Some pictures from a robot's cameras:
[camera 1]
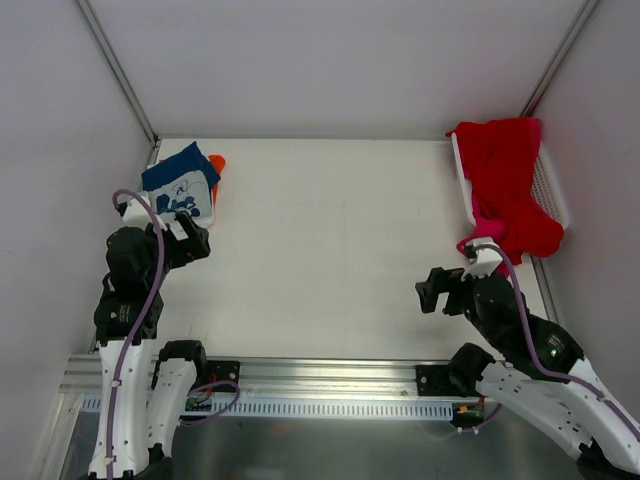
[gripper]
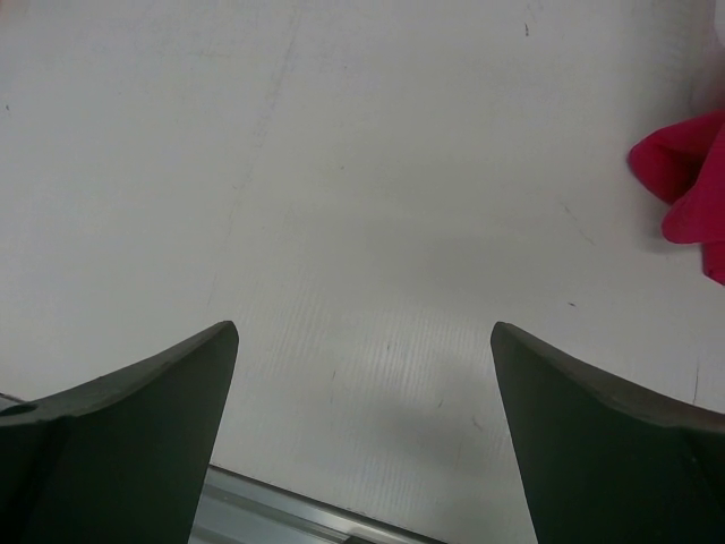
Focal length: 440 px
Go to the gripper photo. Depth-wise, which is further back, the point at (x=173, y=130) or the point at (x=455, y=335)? the point at (x=173, y=130)
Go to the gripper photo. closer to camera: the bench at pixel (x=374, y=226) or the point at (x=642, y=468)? the point at (x=642, y=468)
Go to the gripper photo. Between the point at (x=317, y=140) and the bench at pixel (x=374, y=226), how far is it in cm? 9.8 cm
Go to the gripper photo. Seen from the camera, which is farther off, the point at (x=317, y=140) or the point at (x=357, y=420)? the point at (x=317, y=140)
